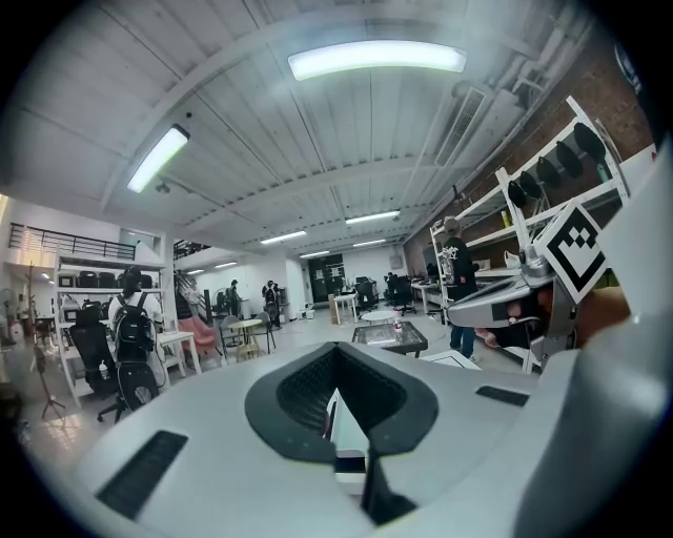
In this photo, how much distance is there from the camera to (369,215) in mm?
3297

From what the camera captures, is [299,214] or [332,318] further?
[332,318]

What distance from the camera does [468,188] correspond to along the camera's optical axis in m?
2.164

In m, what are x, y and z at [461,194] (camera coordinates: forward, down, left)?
(1.921, -1.117, -1.940)

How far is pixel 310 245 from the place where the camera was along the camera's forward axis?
527.3 cm

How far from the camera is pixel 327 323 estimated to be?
4532 mm

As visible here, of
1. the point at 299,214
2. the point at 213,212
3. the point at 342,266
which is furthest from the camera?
the point at 342,266

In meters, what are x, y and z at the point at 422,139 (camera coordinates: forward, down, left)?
(1.639, -1.748, -1.195)

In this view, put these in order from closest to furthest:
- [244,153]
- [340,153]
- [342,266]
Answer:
[244,153] → [340,153] → [342,266]

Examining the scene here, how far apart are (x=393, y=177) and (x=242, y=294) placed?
5.379 m

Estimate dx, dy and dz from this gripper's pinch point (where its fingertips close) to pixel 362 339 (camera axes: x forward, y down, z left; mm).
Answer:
(1271, 615, -253)

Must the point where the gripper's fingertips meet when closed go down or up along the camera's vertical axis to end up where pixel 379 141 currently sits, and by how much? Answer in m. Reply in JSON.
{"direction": "up", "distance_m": 1.709}

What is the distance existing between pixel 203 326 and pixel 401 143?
15.753 ft

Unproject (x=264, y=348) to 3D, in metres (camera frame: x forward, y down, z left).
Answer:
(2.951, 1.682, 1.447)

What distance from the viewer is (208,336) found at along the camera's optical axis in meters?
2.589

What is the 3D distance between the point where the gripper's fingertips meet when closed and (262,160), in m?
2.408

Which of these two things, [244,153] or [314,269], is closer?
[244,153]

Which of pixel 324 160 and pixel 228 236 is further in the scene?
pixel 228 236

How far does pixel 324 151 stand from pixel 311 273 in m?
4.009

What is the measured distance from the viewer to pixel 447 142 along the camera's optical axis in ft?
4.732

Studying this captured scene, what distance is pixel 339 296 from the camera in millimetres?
4603

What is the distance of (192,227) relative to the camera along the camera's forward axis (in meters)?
2.719

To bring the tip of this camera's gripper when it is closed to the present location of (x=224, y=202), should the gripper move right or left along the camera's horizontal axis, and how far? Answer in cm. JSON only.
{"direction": "left", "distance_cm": 201.3}

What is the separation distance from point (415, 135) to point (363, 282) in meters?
3.516

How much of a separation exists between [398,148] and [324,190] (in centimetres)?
143.4

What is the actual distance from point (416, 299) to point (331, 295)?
3231mm

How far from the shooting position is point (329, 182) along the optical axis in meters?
2.237
